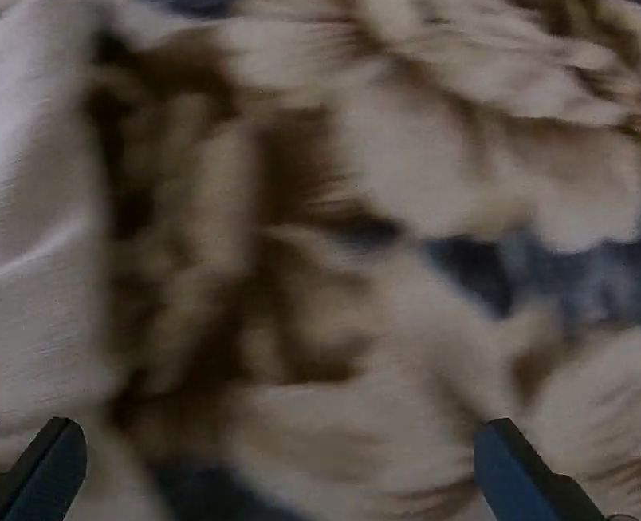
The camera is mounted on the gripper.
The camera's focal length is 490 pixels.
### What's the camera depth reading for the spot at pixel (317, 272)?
About 6.6 inches from the camera.

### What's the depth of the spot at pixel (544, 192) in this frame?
I'd say 6.8 inches.

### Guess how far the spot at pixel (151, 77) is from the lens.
Looks like 7.1 inches.

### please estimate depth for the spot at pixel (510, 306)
The depth is 6.5 inches.

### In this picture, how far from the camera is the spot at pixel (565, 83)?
7.2 inches or so.

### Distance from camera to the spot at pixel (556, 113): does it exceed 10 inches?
no

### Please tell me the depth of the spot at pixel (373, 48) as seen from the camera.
The spot at pixel (373, 48) sits about 7.2 inches away.

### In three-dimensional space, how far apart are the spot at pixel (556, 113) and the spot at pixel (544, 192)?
Around 1.5 inches.

